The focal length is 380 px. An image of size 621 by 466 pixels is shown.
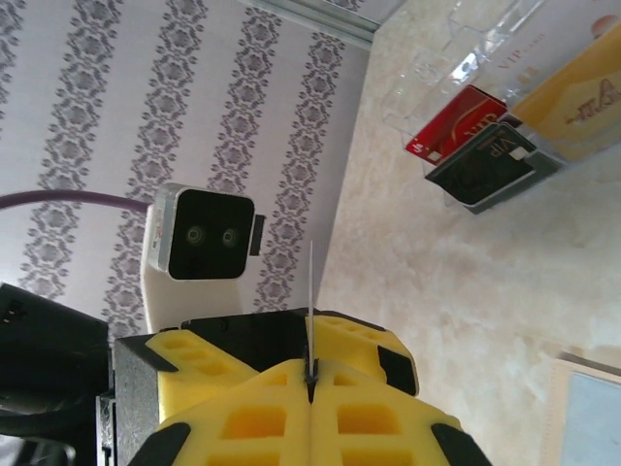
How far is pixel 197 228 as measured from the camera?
17.4 cm

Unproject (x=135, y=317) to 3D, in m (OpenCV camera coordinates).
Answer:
(-0.318, 0.146, 0.688)

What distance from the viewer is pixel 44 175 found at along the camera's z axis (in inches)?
24.90

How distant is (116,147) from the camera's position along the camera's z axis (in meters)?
0.661

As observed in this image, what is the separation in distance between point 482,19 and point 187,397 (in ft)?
1.502

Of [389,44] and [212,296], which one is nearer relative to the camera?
[212,296]

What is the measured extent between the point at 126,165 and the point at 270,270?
0.323 metres

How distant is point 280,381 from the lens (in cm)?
8.0

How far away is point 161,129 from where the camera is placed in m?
0.680

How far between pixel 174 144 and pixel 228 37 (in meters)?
0.221

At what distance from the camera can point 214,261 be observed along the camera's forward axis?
0.183 meters

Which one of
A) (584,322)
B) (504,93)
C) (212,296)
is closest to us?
(212,296)

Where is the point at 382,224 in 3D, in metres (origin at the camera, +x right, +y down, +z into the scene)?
(0.099, -0.017, 0.526)

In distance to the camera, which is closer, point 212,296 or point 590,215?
point 212,296

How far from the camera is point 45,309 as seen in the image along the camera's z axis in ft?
0.653

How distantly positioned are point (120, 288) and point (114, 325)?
6.8 centimetres

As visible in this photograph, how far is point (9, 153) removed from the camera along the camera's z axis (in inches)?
24.23

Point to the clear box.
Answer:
[436, 68]

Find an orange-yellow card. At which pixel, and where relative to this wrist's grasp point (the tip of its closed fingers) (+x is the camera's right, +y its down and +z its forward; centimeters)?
[572,108], offset (16.5, -11.7, 14.6)
